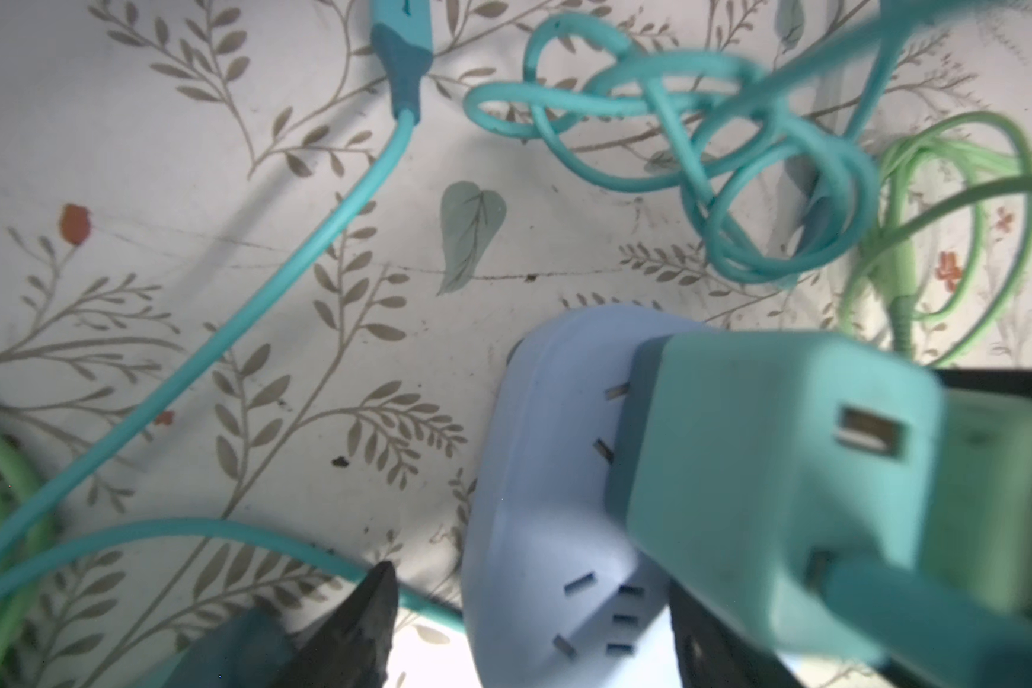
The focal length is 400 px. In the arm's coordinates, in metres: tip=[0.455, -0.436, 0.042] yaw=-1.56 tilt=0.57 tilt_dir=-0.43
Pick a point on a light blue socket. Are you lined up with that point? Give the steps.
Light blue socket: at (546, 493)
Spot straight below the gripper: (527, 585)
Gap right in the image: about 0.002 m
Gap up in the image: about 0.021 m
Image right, in the arm's axes = (cos(yaw), sin(yaw)) = (cos(-1.56), sin(-1.56)) = (0.011, -1.000)
Image up, in the arm's axes = (-sin(yaw), cos(yaw)) = (1.000, 0.011)
Move = gap right * image right + gap up * image up = 0.002 * (0.011, -1.000) + 0.021 * (1.000, 0.011) = (0.021, -0.002) m
New position = tip + move = (0.455, -0.436) + (0.021, -0.002) = (0.476, -0.438) m
Distance to move = sqrt(0.021^2 + (-0.002)^2) = 0.021 m
Lined up (within 0.02 m)? 0.021 >= 0.02, so no
